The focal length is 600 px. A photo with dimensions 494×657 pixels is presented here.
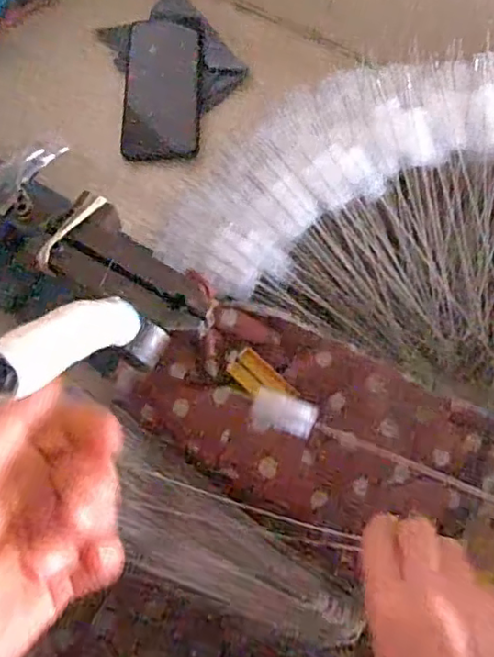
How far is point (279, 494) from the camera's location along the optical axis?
441 mm

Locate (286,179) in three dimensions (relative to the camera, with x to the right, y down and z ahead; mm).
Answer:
(27, -105, 402)

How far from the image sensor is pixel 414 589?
317 mm

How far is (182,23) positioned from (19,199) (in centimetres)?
30.8

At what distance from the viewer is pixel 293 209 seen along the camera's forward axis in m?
0.42

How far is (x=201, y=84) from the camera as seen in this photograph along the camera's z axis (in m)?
0.56

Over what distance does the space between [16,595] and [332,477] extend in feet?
0.72

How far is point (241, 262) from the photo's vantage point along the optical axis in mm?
436

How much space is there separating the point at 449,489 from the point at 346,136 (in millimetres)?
246

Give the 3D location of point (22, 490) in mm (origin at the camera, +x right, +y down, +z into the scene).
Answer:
(-98, 67, 281)

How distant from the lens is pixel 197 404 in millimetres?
441

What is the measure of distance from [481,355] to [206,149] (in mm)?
303

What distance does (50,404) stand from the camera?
0.29 metres

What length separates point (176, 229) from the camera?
485 mm

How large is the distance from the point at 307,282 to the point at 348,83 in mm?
152

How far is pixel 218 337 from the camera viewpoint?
0.44 metres

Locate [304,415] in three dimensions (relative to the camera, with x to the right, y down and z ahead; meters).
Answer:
(0.037, 0.051, 0.408)
